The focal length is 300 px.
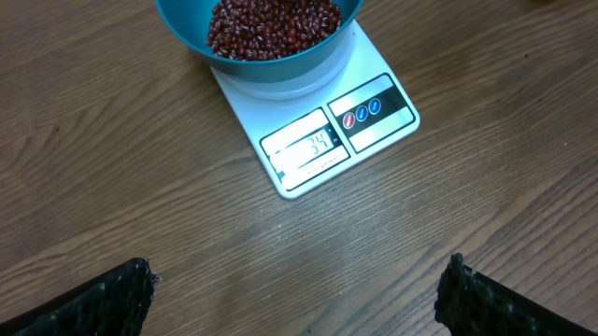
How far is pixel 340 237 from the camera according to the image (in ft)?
0.911

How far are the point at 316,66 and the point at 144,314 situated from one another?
0.217 m

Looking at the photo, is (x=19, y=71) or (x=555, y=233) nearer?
(x=555, y=233)

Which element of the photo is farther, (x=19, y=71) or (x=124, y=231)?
(x=19, y=71)

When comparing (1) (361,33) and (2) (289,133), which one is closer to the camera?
(2) (289,133)

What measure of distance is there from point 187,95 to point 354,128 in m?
0.178

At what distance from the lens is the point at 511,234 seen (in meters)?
0.273

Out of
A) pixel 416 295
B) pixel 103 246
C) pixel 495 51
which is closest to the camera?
pixel 416 295

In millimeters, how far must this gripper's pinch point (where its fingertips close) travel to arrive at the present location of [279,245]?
187

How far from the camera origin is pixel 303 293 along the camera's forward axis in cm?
26.7

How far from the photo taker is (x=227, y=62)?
210 millimetres

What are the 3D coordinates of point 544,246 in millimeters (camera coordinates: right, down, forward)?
(219, 70, 269)

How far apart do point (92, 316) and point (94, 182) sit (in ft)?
0.915

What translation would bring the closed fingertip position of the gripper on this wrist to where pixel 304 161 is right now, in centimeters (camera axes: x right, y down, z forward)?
(0.5, -4.1, 18.4)

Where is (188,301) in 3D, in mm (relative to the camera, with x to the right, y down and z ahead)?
(-99, 119, 269)

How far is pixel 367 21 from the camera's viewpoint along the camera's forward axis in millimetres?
333

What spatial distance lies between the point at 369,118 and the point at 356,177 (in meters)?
0.058

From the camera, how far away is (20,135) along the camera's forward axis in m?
0.316

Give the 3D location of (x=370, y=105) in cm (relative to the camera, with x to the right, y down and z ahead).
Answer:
(6.7, -6.1, 28.7)

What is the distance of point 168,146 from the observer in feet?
1.004

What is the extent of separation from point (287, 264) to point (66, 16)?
380mm

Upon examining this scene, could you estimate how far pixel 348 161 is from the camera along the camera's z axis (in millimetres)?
280

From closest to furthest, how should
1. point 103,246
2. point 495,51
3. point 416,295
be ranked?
point 416,295 → point 103,246 → point 495,51

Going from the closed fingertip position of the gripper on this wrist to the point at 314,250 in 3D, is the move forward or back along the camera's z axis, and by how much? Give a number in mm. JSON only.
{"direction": "forward", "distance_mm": 181}

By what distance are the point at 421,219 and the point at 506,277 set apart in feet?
0.283

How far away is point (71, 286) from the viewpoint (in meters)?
0.276

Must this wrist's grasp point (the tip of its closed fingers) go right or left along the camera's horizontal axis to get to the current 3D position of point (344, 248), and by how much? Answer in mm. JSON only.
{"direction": "right", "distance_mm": 41}
